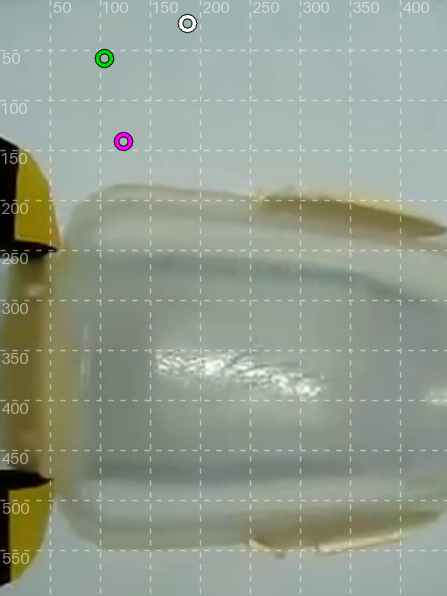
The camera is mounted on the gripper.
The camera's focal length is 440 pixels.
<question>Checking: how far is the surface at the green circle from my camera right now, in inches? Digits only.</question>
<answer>9.3</answer>
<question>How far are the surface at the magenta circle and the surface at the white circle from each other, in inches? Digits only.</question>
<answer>4.1</answer>
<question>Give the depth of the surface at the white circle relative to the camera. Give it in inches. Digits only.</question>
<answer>9.9</answer>
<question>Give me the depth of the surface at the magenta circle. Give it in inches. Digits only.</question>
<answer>8.9</answer>
